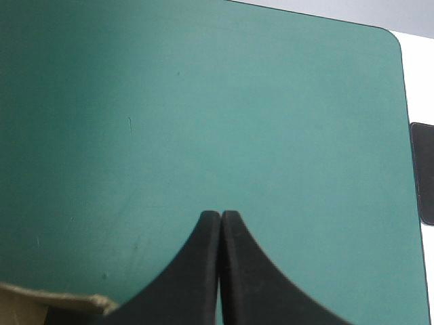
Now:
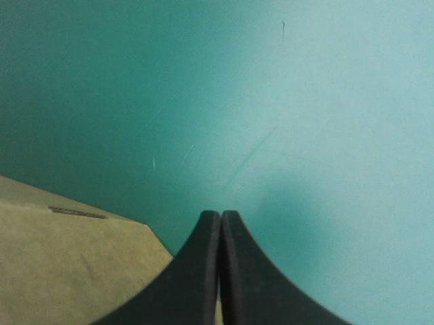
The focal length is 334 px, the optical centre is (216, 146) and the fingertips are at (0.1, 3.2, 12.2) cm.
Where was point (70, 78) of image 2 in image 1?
out of view
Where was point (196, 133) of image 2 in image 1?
[73, 207]
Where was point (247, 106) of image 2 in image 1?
[112, 178]
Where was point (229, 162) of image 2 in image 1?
[104, 223]
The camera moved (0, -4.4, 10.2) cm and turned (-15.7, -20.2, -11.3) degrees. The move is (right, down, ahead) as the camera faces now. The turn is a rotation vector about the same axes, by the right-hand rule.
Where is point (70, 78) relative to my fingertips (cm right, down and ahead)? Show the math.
In image 1: out of view, so can't triangulate
Depth by eye ≈ 30.6 cm
Right of the camera ≈ -13.2 cm
Down from the camera ≈ -6.2 cm
Offset = (right, down, depth) − fingertips = (-13.2, -6.2, 30.6) − (0.1, 3.2, 12.2) = (-13.3, -9.4, 18.4) cm
Is that point where the fingertips would close? no
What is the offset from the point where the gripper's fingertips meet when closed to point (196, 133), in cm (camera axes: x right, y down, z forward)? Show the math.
In image 1: (73, 207)
Lens distortion: small
With the camera's turn undone = (73, 207) rotated by (15.7, 20.2, 11.3) degrees = (199, 98)
Disparity in y = 98 − 133 = -35 px
Pixels from centre = 98 − 146 = -48 px
Depth = (focal length × move down − pixels from centre × move ahead) ÷ disparity = (334 × (-4.4) − (-48) × 10.2) ÷ (-35) = (-1469.6 − (-489.6)) ÷ (-35) = -980 ÷ (-35) = 28.0 cm
Right of the camera = (x − centre x) × depth ÷ focal length = (196 − 216) × 28.0 ÷ 334 = -1.7 cm
Down from the camera = (y − centre y) × depth ÷ focal length = (133 − 146) × 28.0 ÷ 334 = -1.1 cm
Offset = (right, down, depth) − fingertips = (-1.7, -1.1, 28.0) − (0.1, 3.2, 12.2) = (-1.8, -4.3, 15.8) cm
Is that point where the fingertips would close? no
